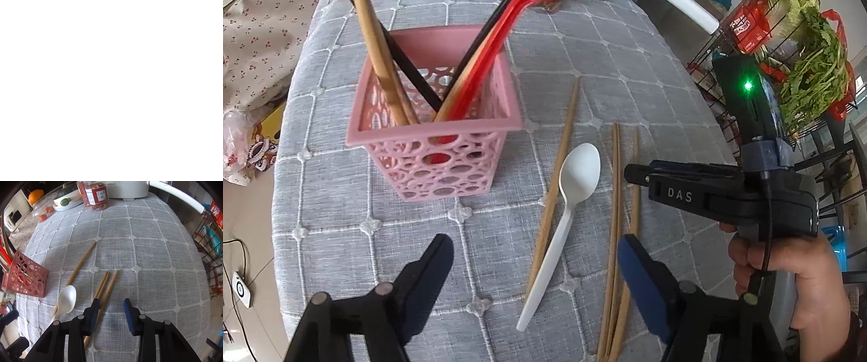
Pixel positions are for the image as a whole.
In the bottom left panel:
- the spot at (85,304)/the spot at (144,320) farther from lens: The spot at (85,304)
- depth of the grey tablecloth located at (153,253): 14.1 centimetres
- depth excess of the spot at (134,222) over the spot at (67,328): 10.1 centimetres
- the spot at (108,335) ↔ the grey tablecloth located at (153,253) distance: 16.0 centimetres
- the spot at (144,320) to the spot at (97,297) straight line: 8.0 centimetres
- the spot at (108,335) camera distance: 11.3 centimetres
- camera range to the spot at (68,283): 14.0 centimetres
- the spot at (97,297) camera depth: 13.0 centimetres
